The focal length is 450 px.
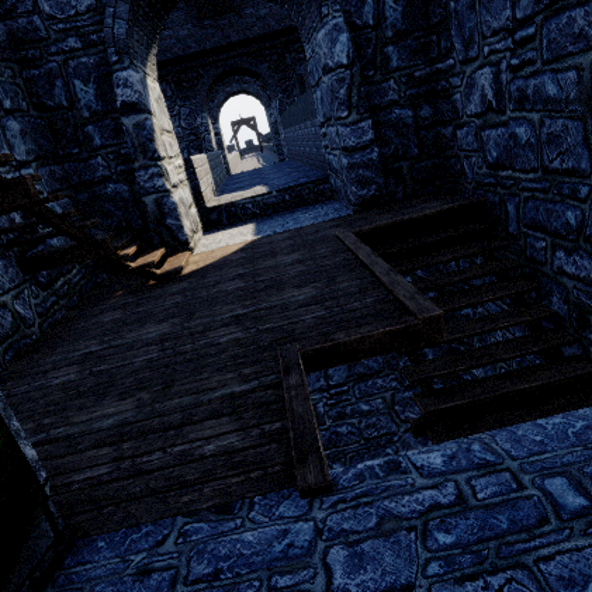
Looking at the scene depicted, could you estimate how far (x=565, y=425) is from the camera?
2039 mm

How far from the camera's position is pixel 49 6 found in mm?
6503

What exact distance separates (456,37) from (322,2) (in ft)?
6.35

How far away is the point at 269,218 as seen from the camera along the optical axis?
927cm

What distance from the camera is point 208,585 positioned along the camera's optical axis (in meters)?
1.63

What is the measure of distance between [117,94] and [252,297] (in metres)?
4.07

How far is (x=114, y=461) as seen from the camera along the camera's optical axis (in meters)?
2.49

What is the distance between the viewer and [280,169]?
1520 cm

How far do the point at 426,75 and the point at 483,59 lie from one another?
4.66 feet

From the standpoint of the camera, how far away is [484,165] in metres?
6.39

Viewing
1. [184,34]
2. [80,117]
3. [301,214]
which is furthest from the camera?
[184,34]

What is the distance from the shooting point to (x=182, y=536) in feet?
6.22

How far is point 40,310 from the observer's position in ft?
17.7

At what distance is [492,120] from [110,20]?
5.35 m

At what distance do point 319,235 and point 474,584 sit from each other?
5.62 m

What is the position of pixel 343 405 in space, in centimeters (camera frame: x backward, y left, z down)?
(-897, -95, 225)

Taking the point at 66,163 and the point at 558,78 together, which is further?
the point at 66,163

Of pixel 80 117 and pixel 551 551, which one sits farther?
pixel 80 117

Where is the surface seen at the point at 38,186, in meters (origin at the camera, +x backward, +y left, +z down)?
(-6.27, 3.56, -1.48)

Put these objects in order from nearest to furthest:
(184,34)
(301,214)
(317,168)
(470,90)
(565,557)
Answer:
(565,557), (470,90), (301,214), (317,168), (184,34)

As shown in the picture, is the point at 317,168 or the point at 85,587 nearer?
the point at 85,587

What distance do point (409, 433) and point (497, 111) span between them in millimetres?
6267

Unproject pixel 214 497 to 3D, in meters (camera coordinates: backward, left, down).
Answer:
(-2.05, 0.39, 0.96)
